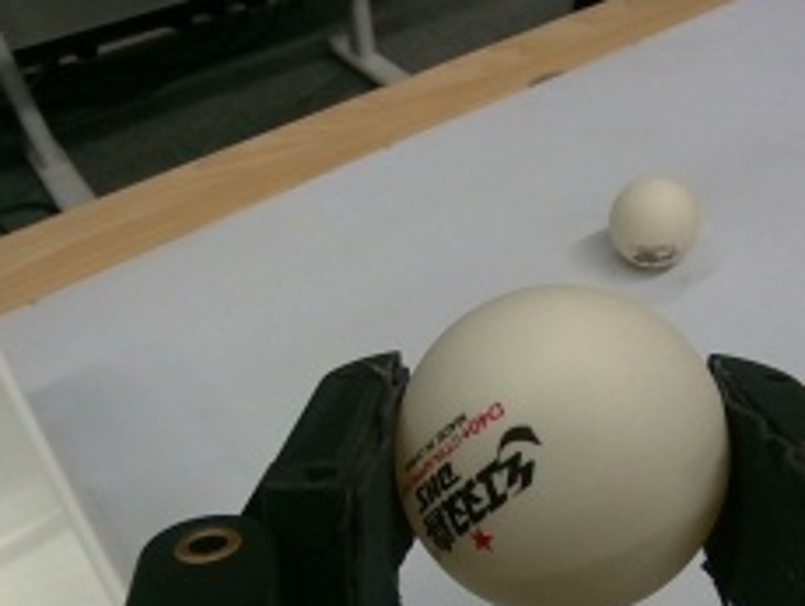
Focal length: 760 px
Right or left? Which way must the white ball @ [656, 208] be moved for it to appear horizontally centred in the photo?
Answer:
left
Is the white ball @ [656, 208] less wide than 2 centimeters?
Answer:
no
